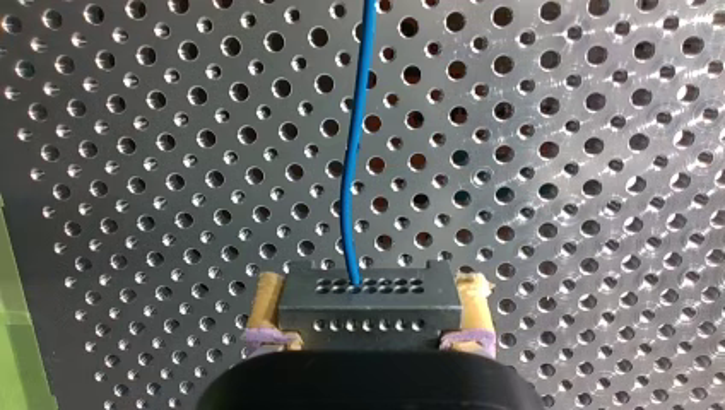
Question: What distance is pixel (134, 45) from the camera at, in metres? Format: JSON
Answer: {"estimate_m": 0.230}

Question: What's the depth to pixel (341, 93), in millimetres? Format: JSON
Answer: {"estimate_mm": 230}

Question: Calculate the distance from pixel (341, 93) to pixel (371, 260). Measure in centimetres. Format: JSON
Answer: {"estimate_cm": 8.4}

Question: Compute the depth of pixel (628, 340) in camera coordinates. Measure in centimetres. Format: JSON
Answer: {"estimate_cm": 25.8}

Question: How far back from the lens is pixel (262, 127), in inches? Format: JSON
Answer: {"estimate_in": 9.3}

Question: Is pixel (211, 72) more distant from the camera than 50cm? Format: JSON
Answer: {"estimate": false}

